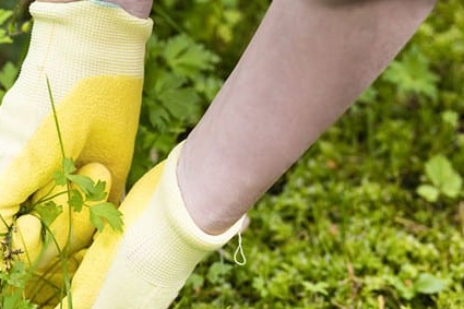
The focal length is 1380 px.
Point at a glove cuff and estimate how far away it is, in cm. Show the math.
Position in the image: (183, 214)
Opposite edges: (162, 173), (216, 249)
Size in pixels = √((216 - 162)² + (249 - 173)²) = 93 px
Actual size ≈ 6.8 cm
Distance from the camera = focal length × actual size / size in pixels = 1380 × 6.8 / 93 = 100.9 cm
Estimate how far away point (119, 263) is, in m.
1.02
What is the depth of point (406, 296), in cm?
120.0
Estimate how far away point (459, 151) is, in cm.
138.7
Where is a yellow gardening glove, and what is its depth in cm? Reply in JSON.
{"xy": [127, 275], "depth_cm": 102.5}
